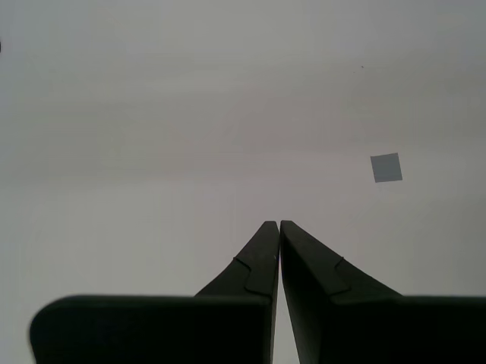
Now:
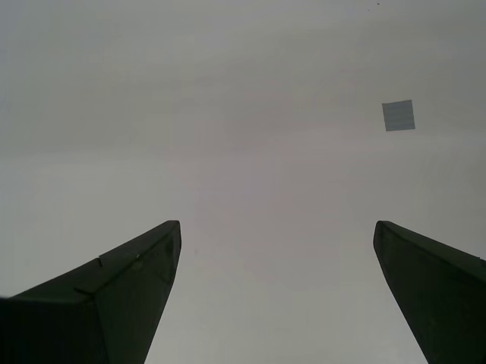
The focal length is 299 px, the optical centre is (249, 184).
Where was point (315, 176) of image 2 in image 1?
[308, 225]
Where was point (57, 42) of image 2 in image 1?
[69, 99]
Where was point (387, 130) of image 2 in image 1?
[376, 180]
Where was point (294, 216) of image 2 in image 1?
hidden
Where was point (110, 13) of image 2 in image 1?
[119, 73]
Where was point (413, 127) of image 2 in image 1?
[400, 179]
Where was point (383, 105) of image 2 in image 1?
[372, 157]
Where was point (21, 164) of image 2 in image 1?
[27, 212]
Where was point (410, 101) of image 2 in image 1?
[396, 154]
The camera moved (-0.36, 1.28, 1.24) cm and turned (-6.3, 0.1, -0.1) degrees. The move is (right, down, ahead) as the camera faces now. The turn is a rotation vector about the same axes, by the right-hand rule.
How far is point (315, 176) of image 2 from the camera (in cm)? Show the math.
Match in image 1: (308, 225)
Lens distortion: small
Corrected for the turn = (308, 225) rotated by (6.3, -0.1, 0.1) degrees = (307, 192)
Disparity in y = 192 - 176 = 16 px
Pixels from centre = 192 - 184 = 8 px
Depth = (focal length × move down - pixels from centre × move ahead) / disparity = (299 × 1.28 - 8 × 1.24) / 16 = (382.72 - 9.92) / 16 = 372.8 / 16 = 23.3 cm
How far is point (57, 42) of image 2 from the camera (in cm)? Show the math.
Match in image 1: (69, 99)
Lens distortion: small
Corrected for the turn = (69, 99) rotated by (6.3, -0.1, 0.1) degrees = (61, 62)
Disparity in y = 62 - 42 = 20 px
Pixels from centre = 62 - 184 = -122 px
Depth = (focal length × move down - pixels from centre × move ahead) / disparity = (299 × 1.28 - (-122) × 1.24) / 20 = (382.72 - (-151.28)) / 20 = 534 / 20 = 26.7 cm
